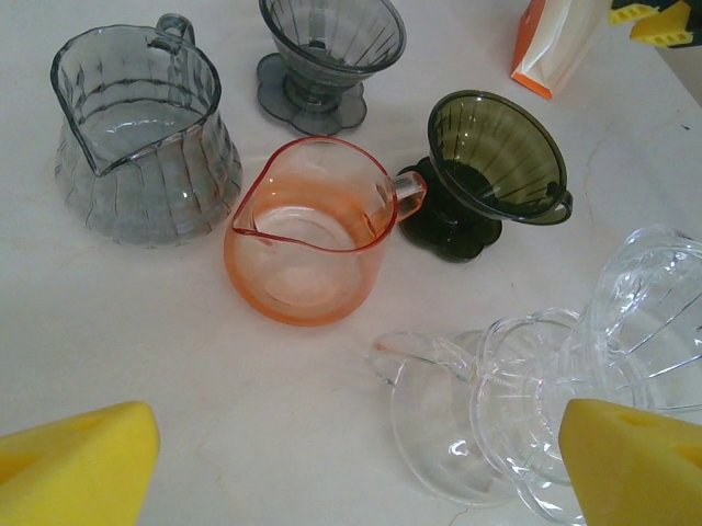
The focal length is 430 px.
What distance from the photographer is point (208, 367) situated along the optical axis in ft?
0.836

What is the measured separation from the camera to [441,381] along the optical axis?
29.6 cm

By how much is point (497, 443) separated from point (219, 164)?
0.210 m

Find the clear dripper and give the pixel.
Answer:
(614,340)

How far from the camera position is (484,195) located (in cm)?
34.7

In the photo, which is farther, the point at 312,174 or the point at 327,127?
the point at 327,127

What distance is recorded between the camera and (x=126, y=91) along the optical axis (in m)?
0.265

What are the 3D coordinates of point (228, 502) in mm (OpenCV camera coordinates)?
(-66, 129, 229)

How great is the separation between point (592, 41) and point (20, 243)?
0.526 meters

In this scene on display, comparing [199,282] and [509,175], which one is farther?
[509,175]

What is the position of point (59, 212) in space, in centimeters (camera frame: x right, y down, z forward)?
(-18.2, -3.2, 26.6)

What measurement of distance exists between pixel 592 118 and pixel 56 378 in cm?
55.5

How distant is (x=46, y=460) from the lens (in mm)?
67

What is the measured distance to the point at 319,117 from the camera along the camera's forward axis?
34.9cm

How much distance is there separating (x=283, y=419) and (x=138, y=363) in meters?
0.089

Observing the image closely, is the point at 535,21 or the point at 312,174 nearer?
the point at 312,174

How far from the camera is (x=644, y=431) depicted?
0.074m

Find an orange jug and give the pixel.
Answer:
(307,236)

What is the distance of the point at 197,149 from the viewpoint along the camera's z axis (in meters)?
0.228
